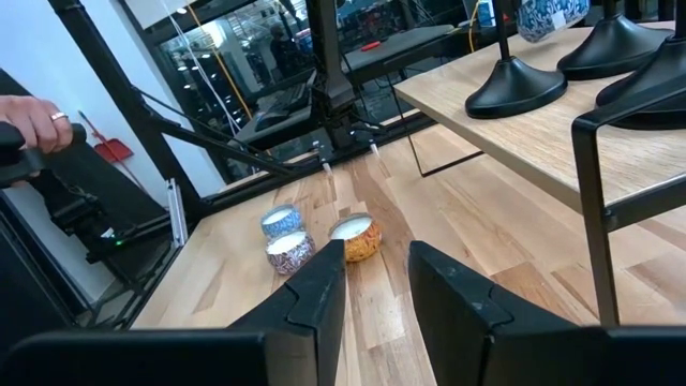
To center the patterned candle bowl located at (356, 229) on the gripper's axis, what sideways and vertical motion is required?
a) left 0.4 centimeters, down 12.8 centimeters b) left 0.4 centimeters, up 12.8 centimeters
a
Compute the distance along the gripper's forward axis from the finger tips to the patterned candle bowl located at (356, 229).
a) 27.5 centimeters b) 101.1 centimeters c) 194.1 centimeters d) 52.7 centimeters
a
